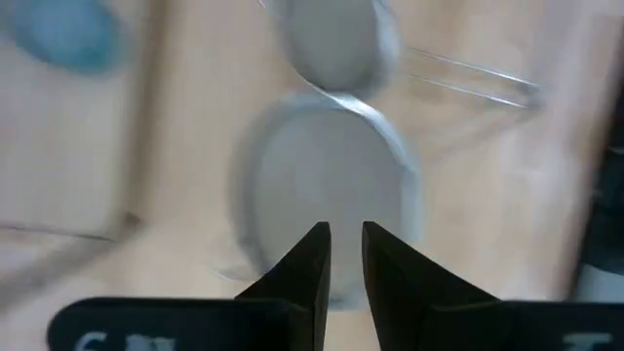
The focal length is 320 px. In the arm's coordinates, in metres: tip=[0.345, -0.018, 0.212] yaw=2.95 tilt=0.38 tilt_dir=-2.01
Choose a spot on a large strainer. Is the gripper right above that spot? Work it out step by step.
Large strainer: pixel (327, 190)
Spot straight below the gripper: (306, 201)
Offset right in the picture ≈ 0.020 m
Offset up in the picture ≈ 0.011 m
Picture right, in the arm's axes = (cos(yaw), sin(yaw)) = (cos(2.95), sin(2.95)) = (-0.982, 0.190)
Picture up, in the arm's axes = (-sin(yaw), cos(yaw)) = (-0.190, -0.982)
Move = offset right × picture right + offset up × picture up = 0.020 × (-0.982, 0.190) + 0.011 × (-0.190, -0.982) = (-0.022, -0.007) m
Target = tip + move = (0.345, -0.018) + (-0.022, -0.007) = (0.323, -0.025) m
Distance to move = √((-0.022)² + (-0.007)²) = 0.023 m
Lined up (within 0.02 m)? 0.023 ≥ 0.02, so no
